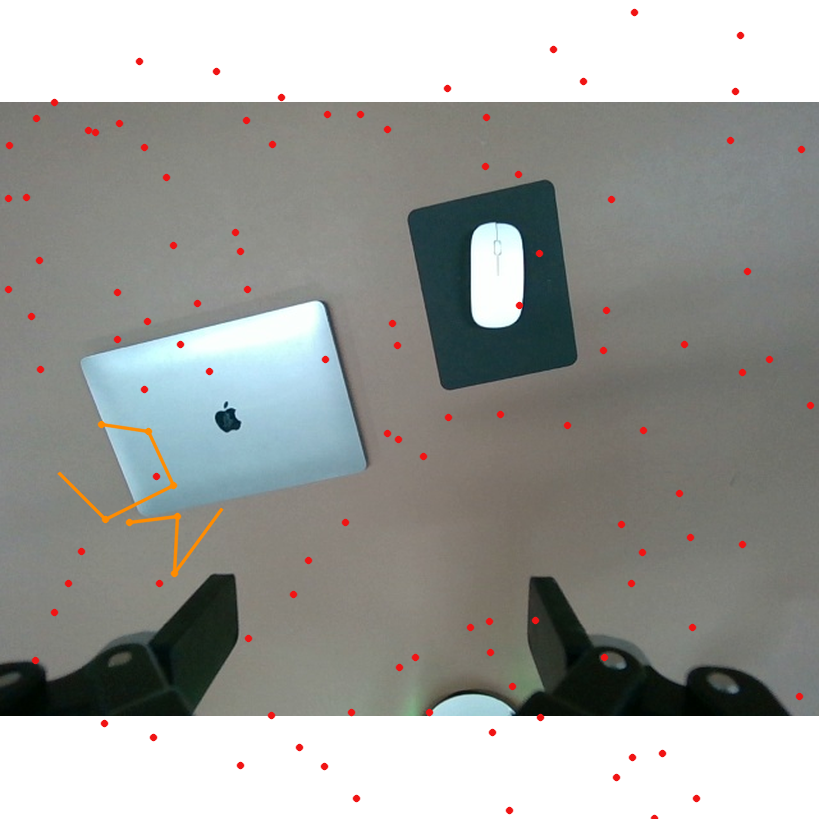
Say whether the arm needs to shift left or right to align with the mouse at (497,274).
right
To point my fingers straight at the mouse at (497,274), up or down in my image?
up
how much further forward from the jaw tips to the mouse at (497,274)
0.391 m
